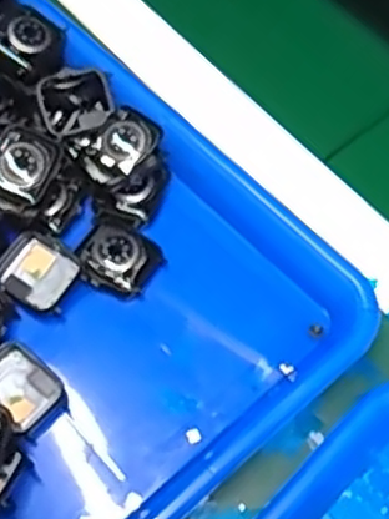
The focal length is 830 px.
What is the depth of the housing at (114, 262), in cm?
45.1
